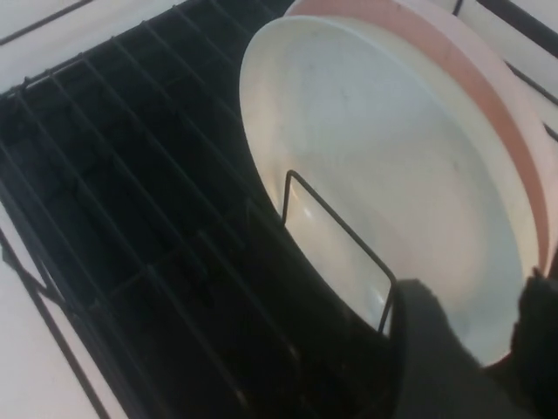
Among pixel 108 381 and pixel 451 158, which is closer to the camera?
pixel 451 158

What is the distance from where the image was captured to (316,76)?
9.73 inches

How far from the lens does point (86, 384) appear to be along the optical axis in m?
0.34

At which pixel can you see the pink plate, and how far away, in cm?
[472, 78], 18.1 cm

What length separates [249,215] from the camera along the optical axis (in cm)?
35.3

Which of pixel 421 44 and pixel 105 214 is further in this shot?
pixel 105 214

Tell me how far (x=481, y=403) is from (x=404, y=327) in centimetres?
2.5

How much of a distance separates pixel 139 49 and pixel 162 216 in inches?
6.07

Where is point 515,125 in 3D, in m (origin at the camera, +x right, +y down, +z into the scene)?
(0.084, -0.031, 0.183)

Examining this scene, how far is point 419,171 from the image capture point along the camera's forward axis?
0.767 feet

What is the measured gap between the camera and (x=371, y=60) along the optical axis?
20.5 cm

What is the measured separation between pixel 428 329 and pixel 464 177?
0.435 feet

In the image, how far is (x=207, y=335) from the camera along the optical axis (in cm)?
32.1

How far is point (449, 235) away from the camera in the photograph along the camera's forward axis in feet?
0.79

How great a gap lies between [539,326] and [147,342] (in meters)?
0.25

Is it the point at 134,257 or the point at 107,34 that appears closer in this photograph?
the point at 134,257

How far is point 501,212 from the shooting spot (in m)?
0.20

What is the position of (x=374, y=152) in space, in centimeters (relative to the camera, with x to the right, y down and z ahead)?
(4.9, -3.0, 25.2)
